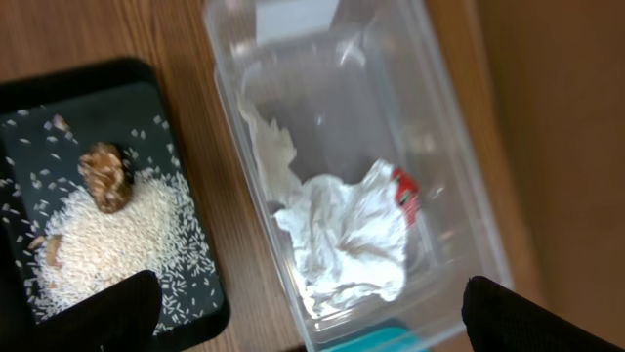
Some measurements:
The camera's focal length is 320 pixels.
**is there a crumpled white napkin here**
yes

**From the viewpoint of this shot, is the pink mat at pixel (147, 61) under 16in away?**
no pink mat in view

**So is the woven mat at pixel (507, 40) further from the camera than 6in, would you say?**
no woven mat in this image

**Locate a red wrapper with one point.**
(405, 191)

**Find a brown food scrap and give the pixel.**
(105, 176)

